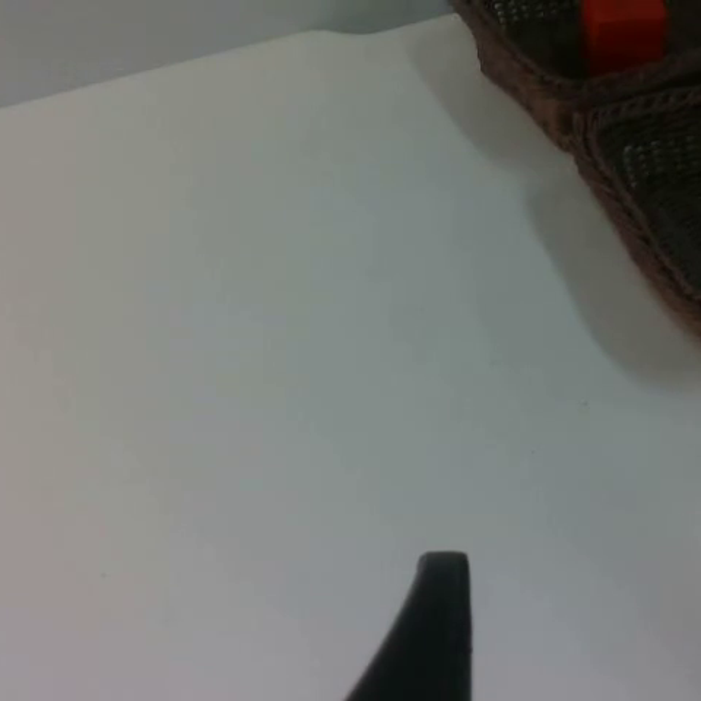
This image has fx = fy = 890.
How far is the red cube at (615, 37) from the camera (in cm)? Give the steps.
True size: about 5.5 cm
Edge pixels: (583, 37), (665, 37)
Size in pixels = 665 - 583 = 82 px
Depth = focal length * true size / size in pixels = 890 * 5.5 / 82 = 59.7 cm
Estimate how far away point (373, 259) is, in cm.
57.3
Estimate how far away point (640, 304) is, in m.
0.536
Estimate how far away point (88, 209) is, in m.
0.619
